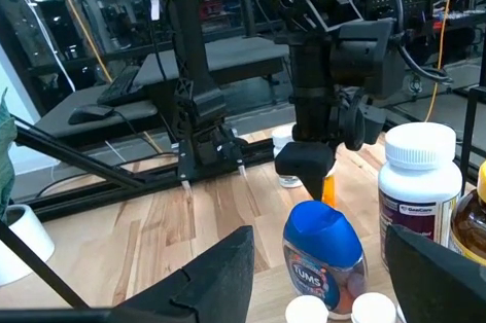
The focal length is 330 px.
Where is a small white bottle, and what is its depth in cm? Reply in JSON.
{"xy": [281, 134], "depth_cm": 52.3}
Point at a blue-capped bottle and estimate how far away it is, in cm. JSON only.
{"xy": [322, 248], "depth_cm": 23.1}
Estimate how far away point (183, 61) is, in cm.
53.1
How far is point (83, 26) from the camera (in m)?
2.958
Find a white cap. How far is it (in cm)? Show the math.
Pixel: (421, 143)
Endpoints: (385, 146), (455, 146)
Size in the image = 455 - 385 = 70 px
Real size: about 4.9 cm
Distance = focal length * real size / size in the image = 330 * 4.9 / 70 = 23.1 cm
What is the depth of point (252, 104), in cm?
339.3
